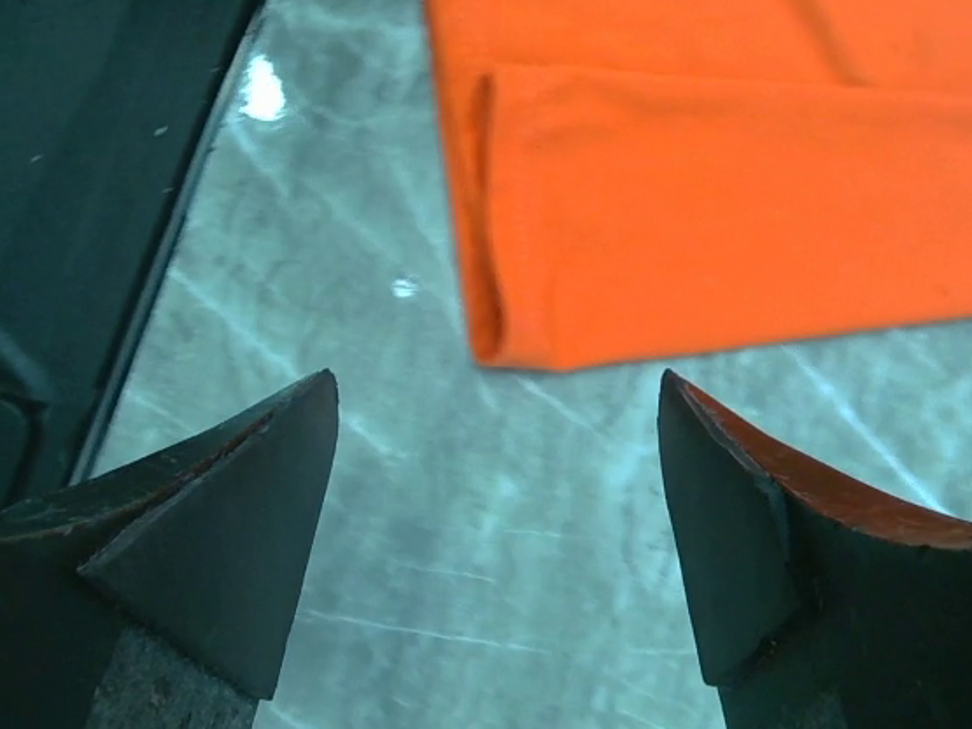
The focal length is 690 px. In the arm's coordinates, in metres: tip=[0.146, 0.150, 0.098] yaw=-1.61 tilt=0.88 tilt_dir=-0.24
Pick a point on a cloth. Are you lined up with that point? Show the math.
Cloth: pixel (746, 116)
Going straight down, the gripper lands at: (443, 353)
Offset right in the image ≈ 0.116 m
Offset up in the image ≈ 0.089 m
Image right, in the arm's axes = (cos(yaw), sin(yaw)) = (cos(-1.61), sin(-1.61)) = (-0.039, -0.999)
Image up, in the arm's axes = (-sin(yaw), cos(yaw)) = (0.999, -0.039)
Move = offset right × image right + offset up × image up = 0.116 × (-0.039, -0.999) + 0.089 × (0.999, -0.039) = (0.084, -0.119) m
New position = tip + move = (0.146, 0.150) + (0.084, -0.119) = (0.230, 0.031) m
Distance to move = √(0.084² + (-0.119)²) = 0.146 m
Lined up (within 0.02 m)? 0.146 ≥ 0.02, so no
